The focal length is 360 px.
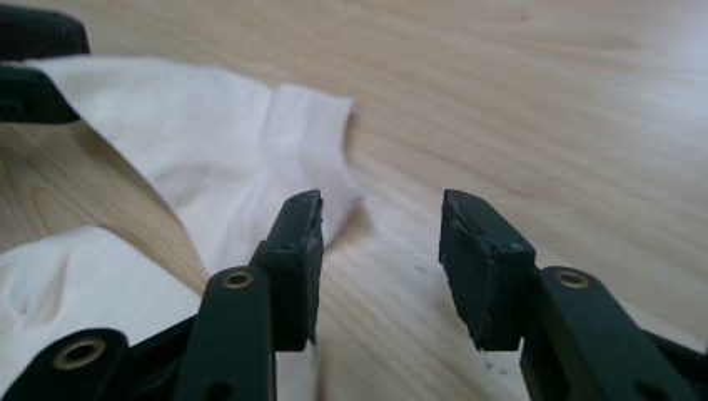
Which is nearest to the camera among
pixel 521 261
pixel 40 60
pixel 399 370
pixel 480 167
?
pixel 521 261

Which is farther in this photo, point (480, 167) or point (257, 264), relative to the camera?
point (480, 167)

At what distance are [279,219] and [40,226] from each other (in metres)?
0.172

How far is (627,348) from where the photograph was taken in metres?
0.053

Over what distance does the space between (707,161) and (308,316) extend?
0.157 meters

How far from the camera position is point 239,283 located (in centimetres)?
7.0

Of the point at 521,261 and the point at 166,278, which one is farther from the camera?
the point at 166,278

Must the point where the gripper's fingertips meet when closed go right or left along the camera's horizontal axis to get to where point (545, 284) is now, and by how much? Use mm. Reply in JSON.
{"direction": "right", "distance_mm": 27}

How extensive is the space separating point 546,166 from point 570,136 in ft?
0.060

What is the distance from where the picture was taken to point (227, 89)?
20.2 cm

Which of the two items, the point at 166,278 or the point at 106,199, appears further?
the point at 106,199

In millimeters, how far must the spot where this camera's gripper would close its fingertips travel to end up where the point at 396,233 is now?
34

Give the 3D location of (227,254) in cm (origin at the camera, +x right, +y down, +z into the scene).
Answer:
(-5.3, 2.3, 15.4)

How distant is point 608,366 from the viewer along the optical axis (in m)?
0.050

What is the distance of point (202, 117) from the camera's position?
19.1cm

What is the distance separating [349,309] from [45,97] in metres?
0.154

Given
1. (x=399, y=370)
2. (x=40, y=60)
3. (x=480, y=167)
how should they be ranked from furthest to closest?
1. (x=40, y=60)
2. (x=480, y=167)
3. (x=399, y=370)

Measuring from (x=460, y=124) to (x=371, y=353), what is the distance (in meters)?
0.103

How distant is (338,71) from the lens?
0.639ft

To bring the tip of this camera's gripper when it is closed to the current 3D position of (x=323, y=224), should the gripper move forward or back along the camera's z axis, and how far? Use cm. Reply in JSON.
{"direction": "forward", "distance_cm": 4.0}

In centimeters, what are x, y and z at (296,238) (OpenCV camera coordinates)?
(-1.2, 0.8, 7.8)

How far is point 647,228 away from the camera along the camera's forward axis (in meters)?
0.127

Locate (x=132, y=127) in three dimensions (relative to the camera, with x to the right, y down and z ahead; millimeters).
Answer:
(-108, -36, 177)

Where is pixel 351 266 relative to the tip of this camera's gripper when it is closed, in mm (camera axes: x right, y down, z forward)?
(-10, 19, 29)

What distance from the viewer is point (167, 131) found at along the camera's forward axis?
184 millimetres

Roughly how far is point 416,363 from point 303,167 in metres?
0.095

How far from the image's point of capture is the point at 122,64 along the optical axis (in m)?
0.179
